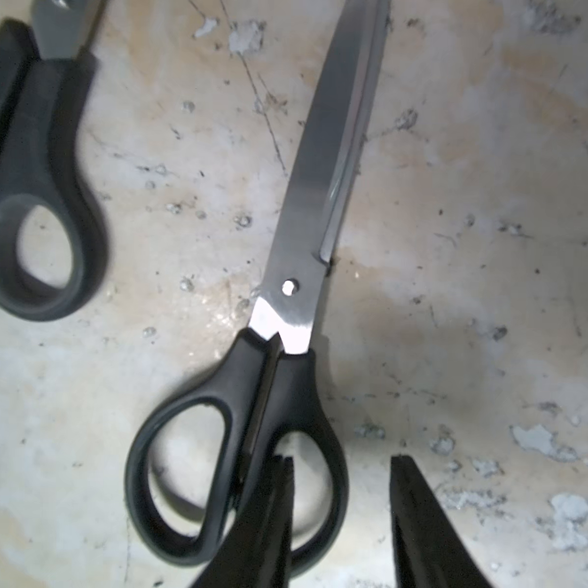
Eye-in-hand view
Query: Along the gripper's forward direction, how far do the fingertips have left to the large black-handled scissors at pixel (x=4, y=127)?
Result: Roughly 1.2in.
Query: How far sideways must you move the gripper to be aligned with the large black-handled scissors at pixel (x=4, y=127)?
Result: It comes to 3.5in to the left.
